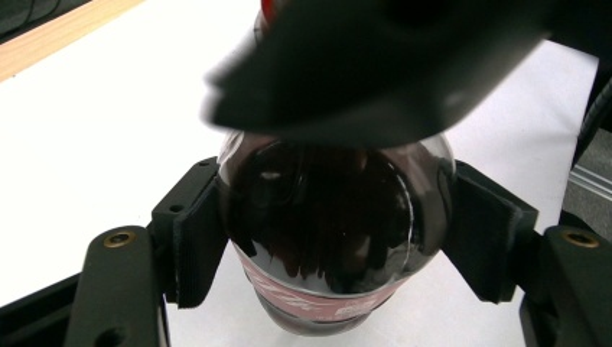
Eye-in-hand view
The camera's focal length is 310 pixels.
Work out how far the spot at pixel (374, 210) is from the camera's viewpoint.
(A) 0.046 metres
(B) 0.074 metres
B
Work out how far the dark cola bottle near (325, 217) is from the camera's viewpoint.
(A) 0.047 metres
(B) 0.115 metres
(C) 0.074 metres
C
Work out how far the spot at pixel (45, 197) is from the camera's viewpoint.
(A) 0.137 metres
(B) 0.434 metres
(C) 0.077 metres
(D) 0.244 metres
D
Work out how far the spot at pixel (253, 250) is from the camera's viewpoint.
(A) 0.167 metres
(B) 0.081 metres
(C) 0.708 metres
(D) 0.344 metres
B
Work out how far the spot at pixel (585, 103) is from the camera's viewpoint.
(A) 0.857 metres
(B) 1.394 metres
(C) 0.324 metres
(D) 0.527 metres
C
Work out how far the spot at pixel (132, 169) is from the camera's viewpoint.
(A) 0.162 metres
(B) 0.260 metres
B
